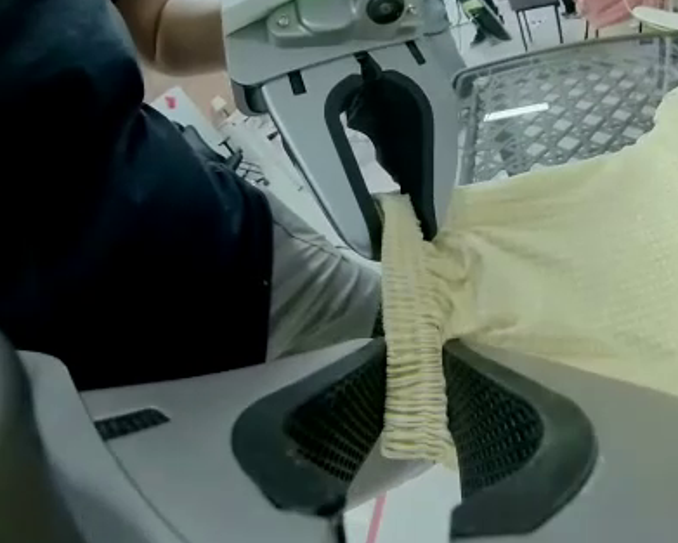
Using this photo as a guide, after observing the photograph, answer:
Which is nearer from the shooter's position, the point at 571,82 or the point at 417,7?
the point at 417,7

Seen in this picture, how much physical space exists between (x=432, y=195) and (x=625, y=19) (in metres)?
2.286

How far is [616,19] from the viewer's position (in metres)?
0.561

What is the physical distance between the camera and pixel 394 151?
142 millimetres

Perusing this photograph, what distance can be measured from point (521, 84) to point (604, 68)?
5.96 inches

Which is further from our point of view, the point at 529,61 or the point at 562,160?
the point at 529,61

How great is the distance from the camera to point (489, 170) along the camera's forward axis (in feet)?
0.855

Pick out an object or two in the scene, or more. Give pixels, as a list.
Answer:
- fabric (640, 255)

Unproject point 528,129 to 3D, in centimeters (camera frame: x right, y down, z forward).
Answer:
(24.2, -18.3, 25.1)

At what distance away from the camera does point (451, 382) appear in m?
0.099

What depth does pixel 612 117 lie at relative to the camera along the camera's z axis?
167 mm

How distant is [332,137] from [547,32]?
10.909 feet

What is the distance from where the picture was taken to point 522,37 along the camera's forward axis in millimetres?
1506

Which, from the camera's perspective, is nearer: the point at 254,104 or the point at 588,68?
the point at 254,104

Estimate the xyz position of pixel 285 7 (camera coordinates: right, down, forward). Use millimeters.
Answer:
(-33, -111, 84)

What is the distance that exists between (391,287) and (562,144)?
287mm

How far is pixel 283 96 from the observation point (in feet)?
0.347

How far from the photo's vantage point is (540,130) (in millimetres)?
236
